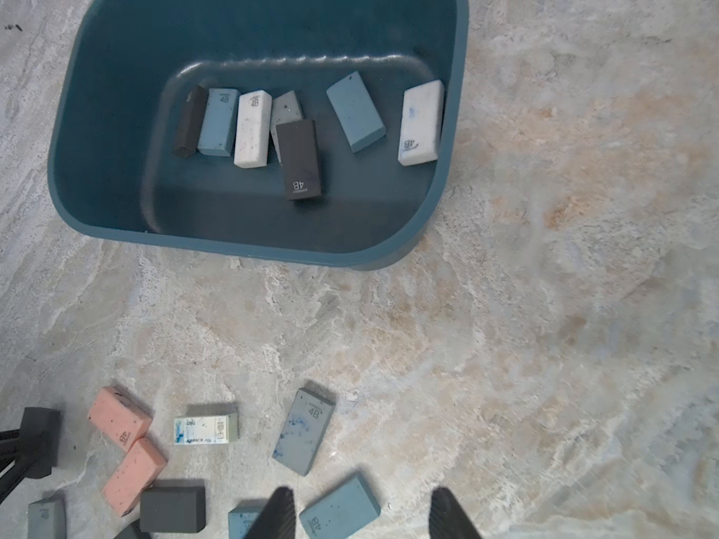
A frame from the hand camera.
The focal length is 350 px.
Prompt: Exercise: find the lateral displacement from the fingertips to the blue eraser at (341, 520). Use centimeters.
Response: For the blue eraser at (341, 520): 1.5 cm left.

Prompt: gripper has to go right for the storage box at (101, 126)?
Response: No.

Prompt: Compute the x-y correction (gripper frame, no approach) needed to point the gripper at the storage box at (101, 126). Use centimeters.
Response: Move 18.3 cm left and 8.2 cm up.

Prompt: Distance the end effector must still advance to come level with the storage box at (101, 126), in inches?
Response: Estimated 8.0 in.

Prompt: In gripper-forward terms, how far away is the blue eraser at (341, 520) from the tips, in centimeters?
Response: Roughly 7.1 cm ahead of the tips.

